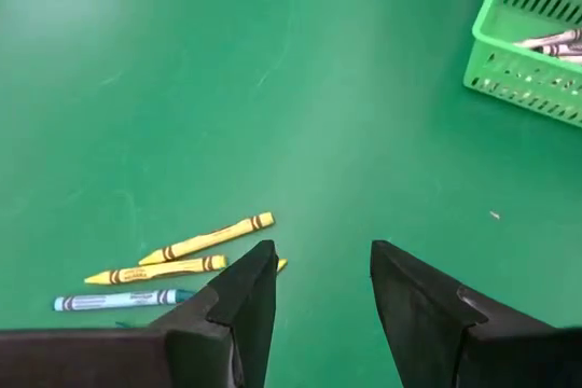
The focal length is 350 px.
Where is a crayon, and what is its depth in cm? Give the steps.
Pixel: (260, 221)
Opposite edges: (139, 264), (272, 217)
Apparent span = sqrt((272 - 139)^2 + (264 - 217)^2) = 141 px
Real span: about 9.7 cm
Distance = focal length * real span / apparent span = 350 * 9.7 / 141 = 24.1 cm
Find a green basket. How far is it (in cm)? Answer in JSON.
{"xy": [581, 96], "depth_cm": 23.1}
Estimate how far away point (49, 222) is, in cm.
25.5
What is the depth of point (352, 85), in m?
0.294
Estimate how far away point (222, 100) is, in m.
0.294
